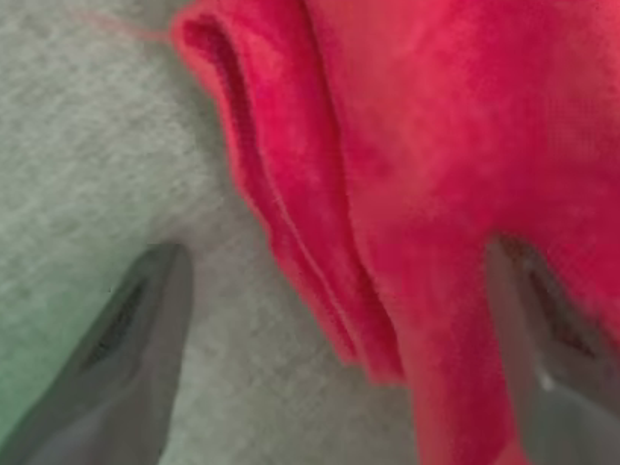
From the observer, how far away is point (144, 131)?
0.357 ft

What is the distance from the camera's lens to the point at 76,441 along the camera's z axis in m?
0.07

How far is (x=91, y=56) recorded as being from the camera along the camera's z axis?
0.338ft

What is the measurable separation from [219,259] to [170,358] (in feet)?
0.09

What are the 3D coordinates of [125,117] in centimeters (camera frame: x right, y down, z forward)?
(-2.7, -1.7, 10.7)

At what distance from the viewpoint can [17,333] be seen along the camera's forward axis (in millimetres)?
105

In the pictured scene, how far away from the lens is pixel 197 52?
0.348 ft

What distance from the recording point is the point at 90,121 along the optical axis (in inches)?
4.11

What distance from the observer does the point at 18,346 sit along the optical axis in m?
0.10

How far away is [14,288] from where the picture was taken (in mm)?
103

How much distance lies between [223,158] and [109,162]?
0.058 feet

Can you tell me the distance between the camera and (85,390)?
8.0 cm

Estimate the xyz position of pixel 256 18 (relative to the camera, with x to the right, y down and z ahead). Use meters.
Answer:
(-0.008, -0.032, 0.108)

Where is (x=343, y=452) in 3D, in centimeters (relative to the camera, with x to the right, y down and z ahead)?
(0.6, 4.0, 14.0)

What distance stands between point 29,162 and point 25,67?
1.3 centimetres
